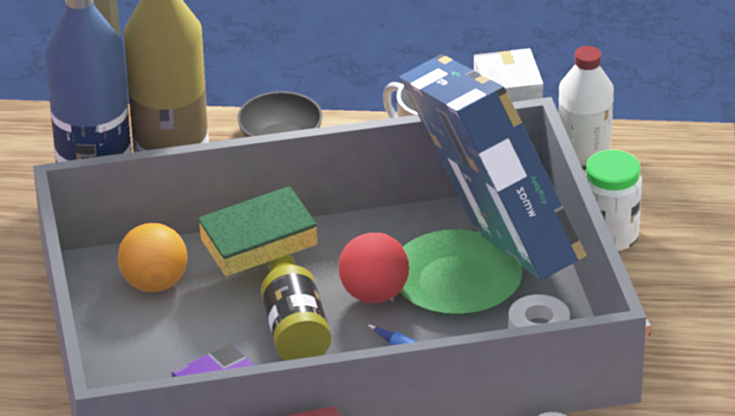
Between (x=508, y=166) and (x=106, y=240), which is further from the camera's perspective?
(x=106, y=240)

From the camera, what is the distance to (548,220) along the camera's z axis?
9.744 ft

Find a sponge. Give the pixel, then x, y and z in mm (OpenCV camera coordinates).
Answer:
(257, 230), at (-122, 26, 3148)

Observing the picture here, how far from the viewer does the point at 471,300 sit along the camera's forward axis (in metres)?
3.16

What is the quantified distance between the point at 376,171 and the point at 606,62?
55.77 inches

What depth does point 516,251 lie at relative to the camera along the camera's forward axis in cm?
304.4

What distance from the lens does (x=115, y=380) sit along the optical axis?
3.07m

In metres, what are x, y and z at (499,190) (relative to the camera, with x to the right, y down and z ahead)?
(0.138, -0.019, 2.954)

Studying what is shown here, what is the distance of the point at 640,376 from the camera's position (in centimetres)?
301.4

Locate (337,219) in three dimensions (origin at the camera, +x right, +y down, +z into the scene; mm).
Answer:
(-35, 14, 3286)

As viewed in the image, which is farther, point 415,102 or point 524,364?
point 415,102

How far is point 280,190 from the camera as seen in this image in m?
3.20

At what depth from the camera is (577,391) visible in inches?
118.45

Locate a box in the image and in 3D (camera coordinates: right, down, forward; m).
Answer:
[493,165], at (0.131, -0.045, 2.948)

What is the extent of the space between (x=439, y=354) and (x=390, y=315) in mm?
223

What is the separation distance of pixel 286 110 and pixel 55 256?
482 millimetres

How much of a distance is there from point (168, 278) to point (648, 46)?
5.529ft

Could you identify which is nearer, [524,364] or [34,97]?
[524,364]

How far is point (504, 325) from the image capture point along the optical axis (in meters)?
3.13
